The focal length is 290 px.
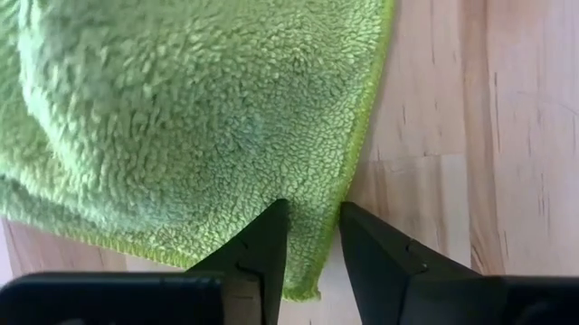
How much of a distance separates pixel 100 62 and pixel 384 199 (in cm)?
9.9

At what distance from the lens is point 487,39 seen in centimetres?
9.4

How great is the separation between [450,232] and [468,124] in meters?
0.038

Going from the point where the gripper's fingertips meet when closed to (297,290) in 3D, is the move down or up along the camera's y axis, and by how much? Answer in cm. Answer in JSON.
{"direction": "down", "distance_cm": 2.5}

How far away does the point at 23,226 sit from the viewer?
10.2cm

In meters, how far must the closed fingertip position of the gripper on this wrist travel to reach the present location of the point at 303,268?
0.020

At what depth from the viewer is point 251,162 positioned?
0.329ft

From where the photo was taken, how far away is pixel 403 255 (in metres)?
0.066

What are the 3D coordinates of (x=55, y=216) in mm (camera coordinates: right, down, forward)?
(-82, 18, 101)

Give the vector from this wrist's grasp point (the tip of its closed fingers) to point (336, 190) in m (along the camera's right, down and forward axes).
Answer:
(0.005, -0.010, -0.011)

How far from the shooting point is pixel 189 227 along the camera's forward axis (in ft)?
0.339

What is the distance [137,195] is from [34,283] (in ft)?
0.215

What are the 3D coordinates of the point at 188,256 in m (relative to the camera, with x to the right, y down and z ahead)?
(-0.037, 0.033, 0.104)

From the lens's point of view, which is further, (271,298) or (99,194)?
(99,194)

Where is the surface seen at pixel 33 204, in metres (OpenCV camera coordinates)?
(-0.089, 0.014, 0.100)

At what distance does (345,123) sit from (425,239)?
1.96 inches

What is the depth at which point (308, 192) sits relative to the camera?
0.100m

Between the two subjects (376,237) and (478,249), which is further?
(478,249)

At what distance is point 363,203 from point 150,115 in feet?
0.245

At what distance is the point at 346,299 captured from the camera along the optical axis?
0.105 metres

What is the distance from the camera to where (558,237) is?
103mm

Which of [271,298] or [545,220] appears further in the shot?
[545,220]

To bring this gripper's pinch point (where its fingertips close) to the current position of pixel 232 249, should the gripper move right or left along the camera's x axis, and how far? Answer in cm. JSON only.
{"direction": "left", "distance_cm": 2.4}

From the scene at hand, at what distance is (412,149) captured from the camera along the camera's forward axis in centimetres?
9.7

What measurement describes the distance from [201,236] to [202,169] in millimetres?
24
